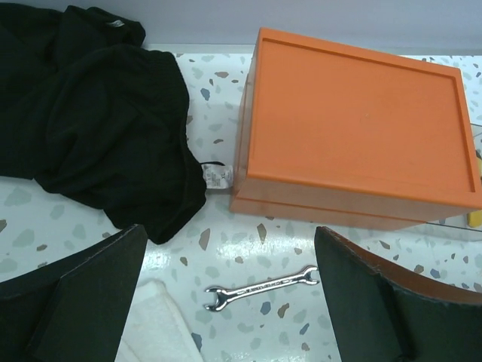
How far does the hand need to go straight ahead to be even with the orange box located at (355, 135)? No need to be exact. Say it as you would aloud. fourteen centimetres
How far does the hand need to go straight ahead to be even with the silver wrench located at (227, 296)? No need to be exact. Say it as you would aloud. five centimetres
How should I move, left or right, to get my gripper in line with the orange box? right
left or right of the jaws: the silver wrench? left
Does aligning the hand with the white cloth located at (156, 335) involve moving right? no
